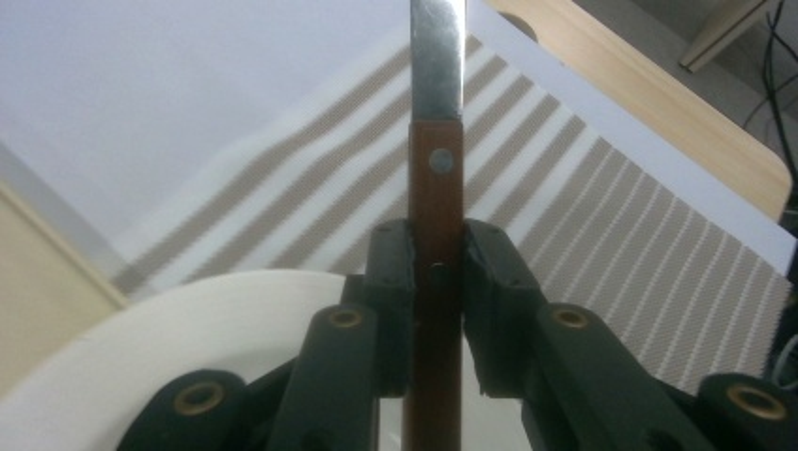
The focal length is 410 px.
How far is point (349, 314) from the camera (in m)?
0.07
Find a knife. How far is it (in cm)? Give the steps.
Pixel: (435, 198)
Edge pixels: (409, 225), (463, 226)
Size in pixels = sqrt((463 - 409)^2 + (226 - 225)^2) = 54 px
Physical size ≈ 1.2 cm
Distance from the camera = focal length * physical size / size in pixels = 410 * 1.2 / 54 = 9.1 cm
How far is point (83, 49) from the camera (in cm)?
22.9
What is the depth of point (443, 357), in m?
0.09
